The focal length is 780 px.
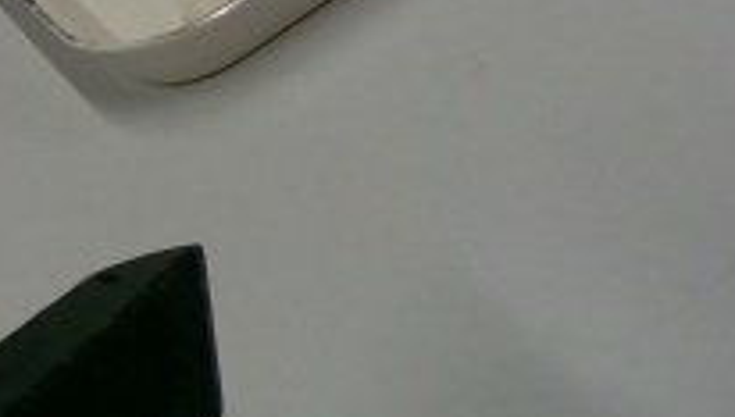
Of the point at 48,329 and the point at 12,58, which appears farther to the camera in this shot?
the point at 12,58

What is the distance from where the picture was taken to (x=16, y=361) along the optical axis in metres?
0.070

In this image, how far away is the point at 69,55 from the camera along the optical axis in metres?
0.231

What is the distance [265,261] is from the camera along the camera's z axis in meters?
0.161

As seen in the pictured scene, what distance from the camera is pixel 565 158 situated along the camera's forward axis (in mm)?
154

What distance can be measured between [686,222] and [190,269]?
3.58 inches

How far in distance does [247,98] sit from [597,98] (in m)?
0.085

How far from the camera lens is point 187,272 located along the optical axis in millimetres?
88

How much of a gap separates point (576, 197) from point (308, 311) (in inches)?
2.19

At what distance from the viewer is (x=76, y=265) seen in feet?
0.581

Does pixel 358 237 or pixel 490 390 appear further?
pixel 358 237

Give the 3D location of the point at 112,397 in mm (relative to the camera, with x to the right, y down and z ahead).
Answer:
(-22, 17, 75)

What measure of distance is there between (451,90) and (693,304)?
77mm

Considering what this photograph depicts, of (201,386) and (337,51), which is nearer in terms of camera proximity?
(201,386)

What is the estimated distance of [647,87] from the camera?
0.526ft

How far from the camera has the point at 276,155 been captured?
0.181m

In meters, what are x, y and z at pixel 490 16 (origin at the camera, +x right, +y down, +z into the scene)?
(0.031, -0.048, 0.191)

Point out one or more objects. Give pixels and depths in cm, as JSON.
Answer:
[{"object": "tray", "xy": [301, 5], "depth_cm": 20.6}]
